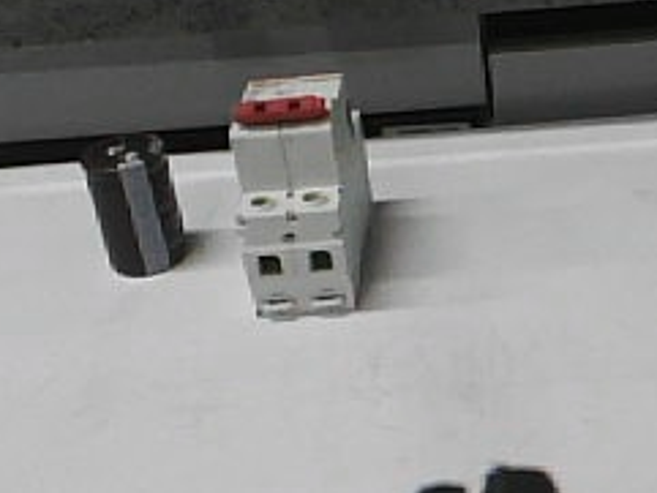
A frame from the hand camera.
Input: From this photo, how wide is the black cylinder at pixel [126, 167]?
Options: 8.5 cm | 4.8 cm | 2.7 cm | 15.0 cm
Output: 2.7 cm
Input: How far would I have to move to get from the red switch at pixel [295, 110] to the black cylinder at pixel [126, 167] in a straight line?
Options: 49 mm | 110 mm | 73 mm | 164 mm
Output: 73 mm
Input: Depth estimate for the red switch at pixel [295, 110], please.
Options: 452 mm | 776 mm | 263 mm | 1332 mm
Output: 452 mm
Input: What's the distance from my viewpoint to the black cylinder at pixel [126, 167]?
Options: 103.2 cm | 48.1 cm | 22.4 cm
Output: 48.1 cm
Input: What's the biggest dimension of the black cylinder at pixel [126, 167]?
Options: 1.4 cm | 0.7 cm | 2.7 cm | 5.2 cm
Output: 5.2 cm
